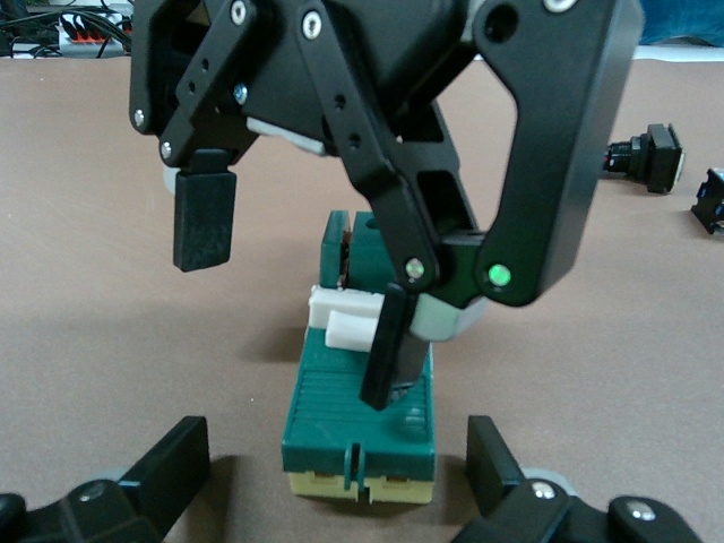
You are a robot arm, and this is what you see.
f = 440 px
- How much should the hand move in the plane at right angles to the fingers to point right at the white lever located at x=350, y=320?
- Right by 6 mm, up by 51 mm.
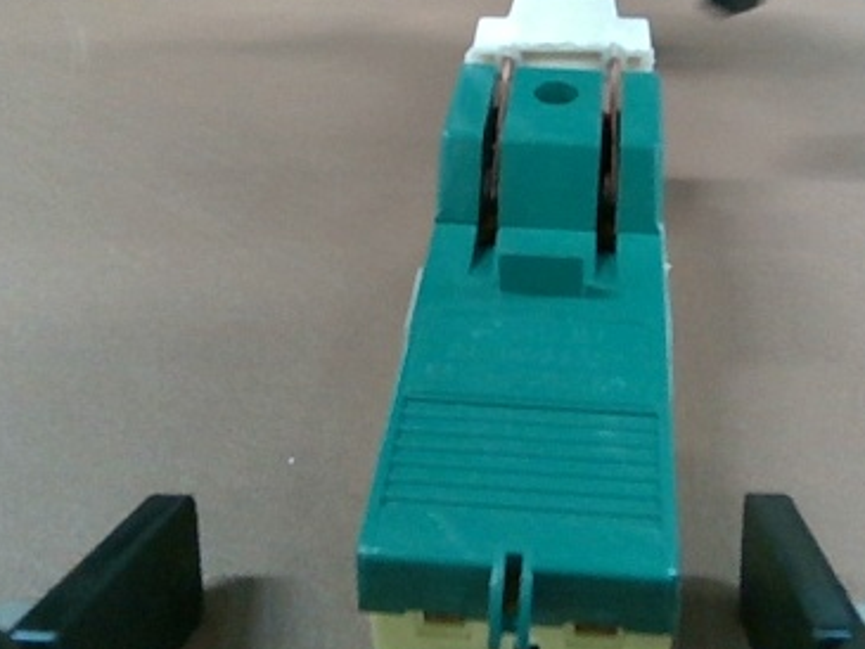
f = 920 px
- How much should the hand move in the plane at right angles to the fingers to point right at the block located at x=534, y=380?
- Right by 11 mm, up by 37 mm.
